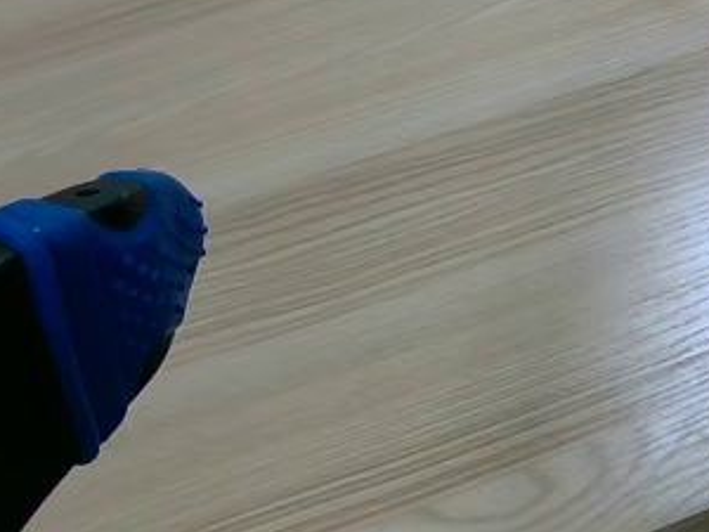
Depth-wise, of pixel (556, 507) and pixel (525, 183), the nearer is pixel (556, 507).
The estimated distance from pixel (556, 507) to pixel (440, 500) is 4 centimetres.
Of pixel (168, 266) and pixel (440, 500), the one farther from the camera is pixel (440, 500).
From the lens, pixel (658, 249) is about 35 centimetres away.
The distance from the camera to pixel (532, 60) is 43 centimetres.
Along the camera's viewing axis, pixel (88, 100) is 49 centimetres out.
